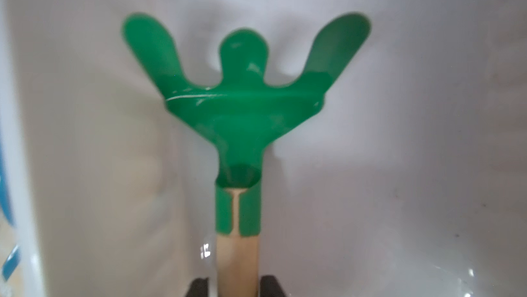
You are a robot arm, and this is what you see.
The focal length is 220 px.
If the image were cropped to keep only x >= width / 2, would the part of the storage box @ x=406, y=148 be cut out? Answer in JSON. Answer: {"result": "no"}
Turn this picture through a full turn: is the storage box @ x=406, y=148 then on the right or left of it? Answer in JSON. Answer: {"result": "right"}
